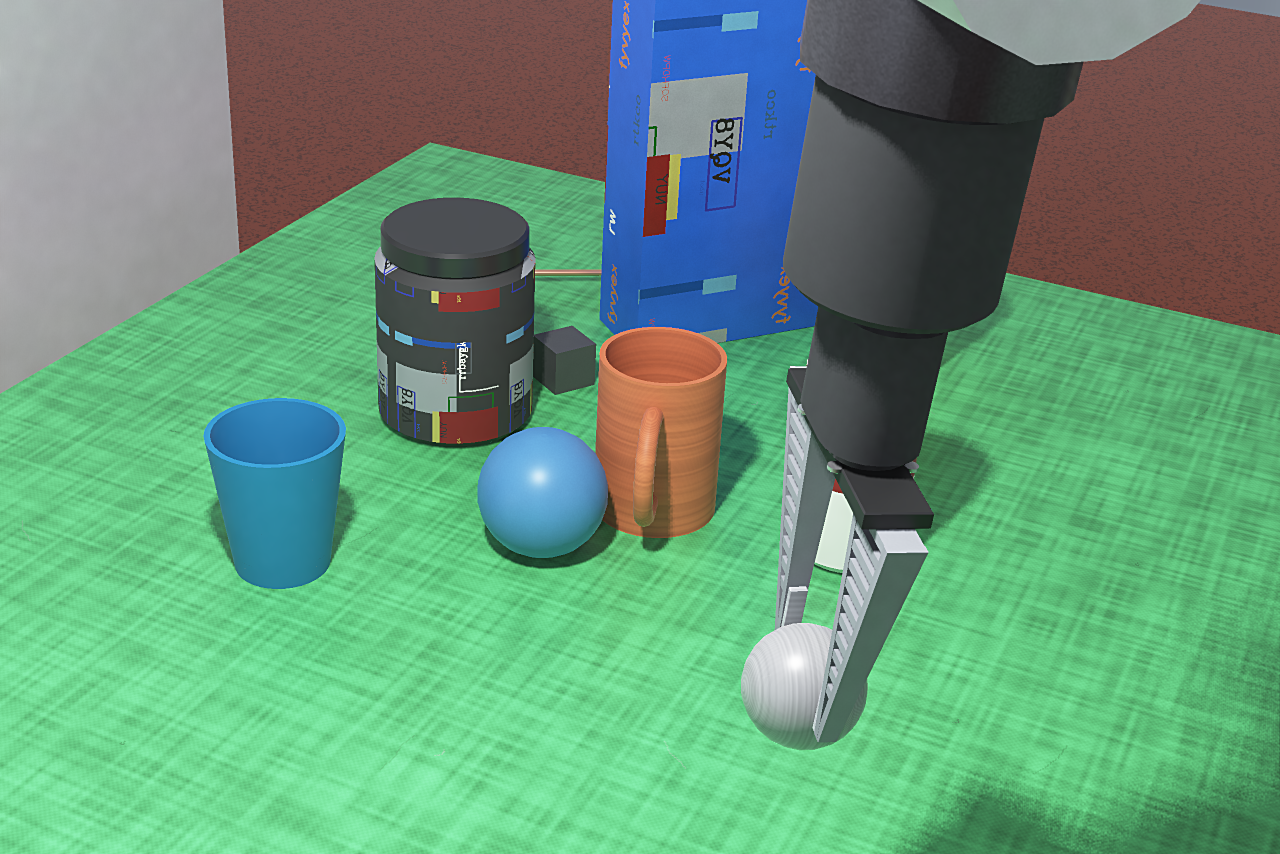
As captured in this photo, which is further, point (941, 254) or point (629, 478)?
point (629, 478)

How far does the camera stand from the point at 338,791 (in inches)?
30.20

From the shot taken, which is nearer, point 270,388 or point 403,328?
point 403,328

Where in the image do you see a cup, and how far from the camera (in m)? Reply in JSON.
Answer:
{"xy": [278, 498], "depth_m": 0.859}

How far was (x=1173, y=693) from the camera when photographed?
85.5 centimetres

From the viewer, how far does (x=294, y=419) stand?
906mm

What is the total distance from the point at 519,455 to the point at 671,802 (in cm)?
20.5

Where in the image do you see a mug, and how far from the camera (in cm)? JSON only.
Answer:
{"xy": [660, 429], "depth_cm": 91.7}

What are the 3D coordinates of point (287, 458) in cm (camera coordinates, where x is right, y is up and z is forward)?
(-17.9, -1.6, 91.4)

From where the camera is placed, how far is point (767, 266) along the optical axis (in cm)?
113.7

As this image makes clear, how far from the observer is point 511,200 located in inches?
52.62

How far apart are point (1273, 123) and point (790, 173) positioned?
356.1cm

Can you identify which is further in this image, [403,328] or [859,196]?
[403,328]

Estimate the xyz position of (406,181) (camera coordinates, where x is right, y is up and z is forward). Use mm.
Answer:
(-176, 185, 1358)

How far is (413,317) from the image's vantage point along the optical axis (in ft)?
3.211

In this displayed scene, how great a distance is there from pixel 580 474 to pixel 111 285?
681 millimetres

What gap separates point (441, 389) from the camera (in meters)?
0.996

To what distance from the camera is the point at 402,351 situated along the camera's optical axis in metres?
0.993

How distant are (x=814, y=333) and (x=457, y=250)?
444 mm
